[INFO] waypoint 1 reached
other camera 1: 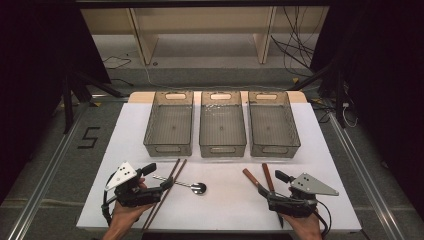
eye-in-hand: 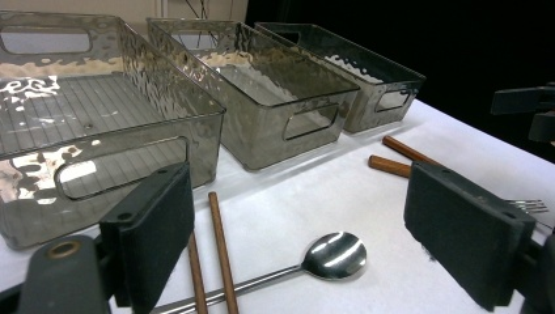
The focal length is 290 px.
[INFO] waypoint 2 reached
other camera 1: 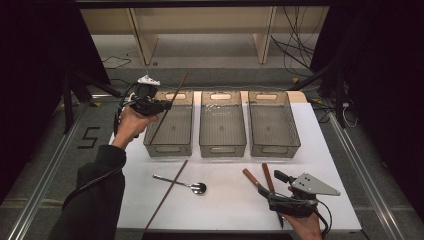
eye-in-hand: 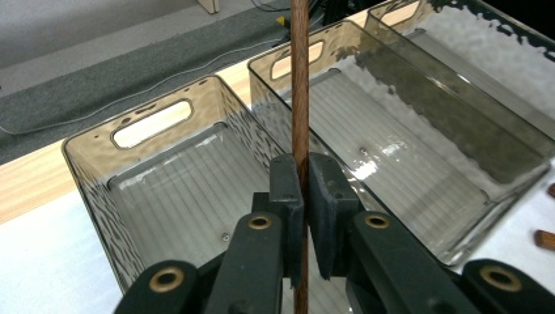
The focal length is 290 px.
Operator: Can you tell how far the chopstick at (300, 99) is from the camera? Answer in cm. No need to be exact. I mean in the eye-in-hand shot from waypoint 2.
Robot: 9cm or so.
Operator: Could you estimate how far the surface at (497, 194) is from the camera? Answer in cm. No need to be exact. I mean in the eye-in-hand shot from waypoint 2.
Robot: Somewhere near 30cm.
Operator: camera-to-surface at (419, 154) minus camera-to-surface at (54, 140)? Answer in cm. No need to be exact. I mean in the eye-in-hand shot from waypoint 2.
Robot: That's about -83cm.
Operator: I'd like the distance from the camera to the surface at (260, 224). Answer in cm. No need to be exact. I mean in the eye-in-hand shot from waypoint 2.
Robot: The camera is 7cm from the surface at (260, 224).
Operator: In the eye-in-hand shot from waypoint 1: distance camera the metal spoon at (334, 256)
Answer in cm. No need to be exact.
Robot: Around 22cm.
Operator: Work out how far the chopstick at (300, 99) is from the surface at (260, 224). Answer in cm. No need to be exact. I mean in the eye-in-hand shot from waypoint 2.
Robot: They're about 4cm apart.
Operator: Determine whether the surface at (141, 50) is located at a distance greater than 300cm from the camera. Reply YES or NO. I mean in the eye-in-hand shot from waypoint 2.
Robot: NO
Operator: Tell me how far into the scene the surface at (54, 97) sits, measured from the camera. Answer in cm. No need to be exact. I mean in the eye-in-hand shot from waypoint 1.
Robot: About 32cm.
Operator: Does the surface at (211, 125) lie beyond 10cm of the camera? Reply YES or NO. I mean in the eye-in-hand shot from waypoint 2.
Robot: YES
